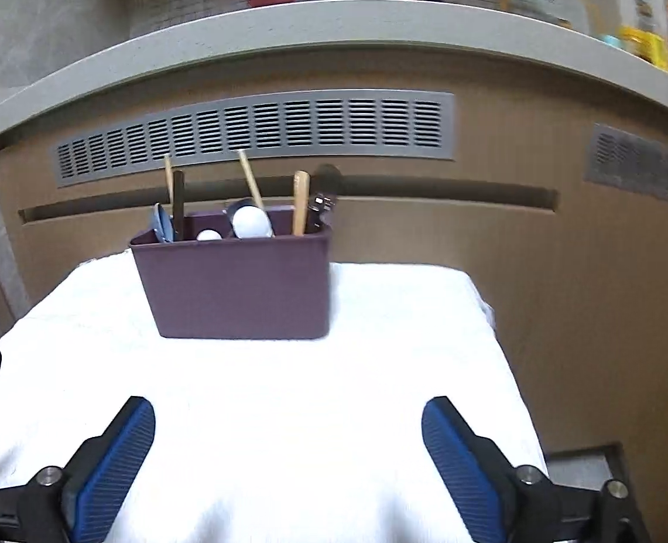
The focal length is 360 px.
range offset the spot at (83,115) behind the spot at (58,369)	125 mm
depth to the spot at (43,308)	383 mm
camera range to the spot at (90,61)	344 mm
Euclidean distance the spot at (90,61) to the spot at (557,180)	632 mm
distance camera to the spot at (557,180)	396 mm
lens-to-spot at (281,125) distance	406 mm
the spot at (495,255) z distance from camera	450 mm
